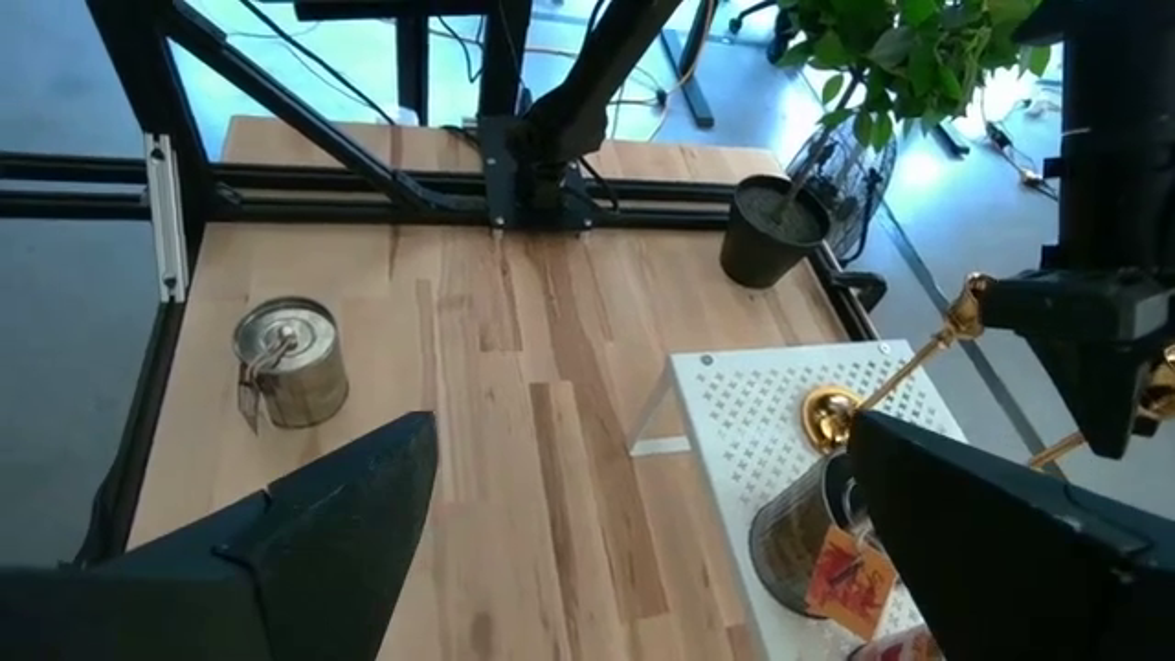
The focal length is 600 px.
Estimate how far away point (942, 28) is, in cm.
43.1
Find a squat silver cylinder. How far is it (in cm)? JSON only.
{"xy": [287, 347], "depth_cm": 46.7}
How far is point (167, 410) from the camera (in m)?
0.505
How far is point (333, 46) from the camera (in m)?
2.147
